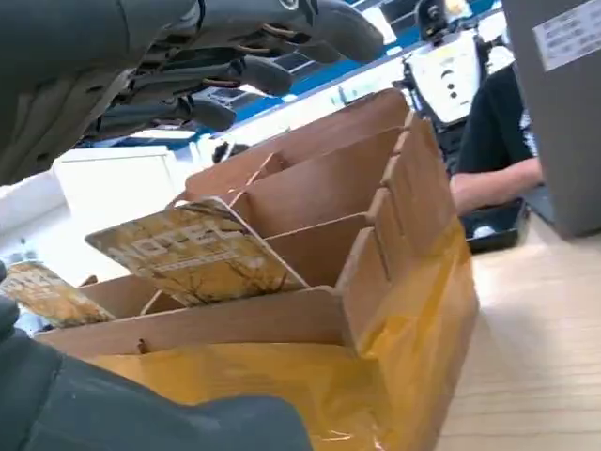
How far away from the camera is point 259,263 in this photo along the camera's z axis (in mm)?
115

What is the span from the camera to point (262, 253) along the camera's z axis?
11.1 centimetres

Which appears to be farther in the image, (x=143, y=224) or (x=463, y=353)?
(x=463, y=353)

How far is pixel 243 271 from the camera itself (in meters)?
0.12

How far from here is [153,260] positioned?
12.8cm

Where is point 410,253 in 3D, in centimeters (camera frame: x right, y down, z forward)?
(4.3, 1.1, 15.9)

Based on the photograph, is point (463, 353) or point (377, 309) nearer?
point (377, 309)

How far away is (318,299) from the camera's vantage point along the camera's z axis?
0.371 feet

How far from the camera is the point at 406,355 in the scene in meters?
0.13

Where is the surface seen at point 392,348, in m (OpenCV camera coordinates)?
(0.028, 0.037, 0.122)

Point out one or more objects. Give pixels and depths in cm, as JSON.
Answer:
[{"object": "tilted yellow card", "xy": [193, 252], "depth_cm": 11.9}]

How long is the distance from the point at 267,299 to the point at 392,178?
6.8cm

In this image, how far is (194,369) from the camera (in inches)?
5.63

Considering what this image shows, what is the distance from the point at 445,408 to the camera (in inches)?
6.13

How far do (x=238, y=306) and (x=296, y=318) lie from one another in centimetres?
2.0

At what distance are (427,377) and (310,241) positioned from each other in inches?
2.55
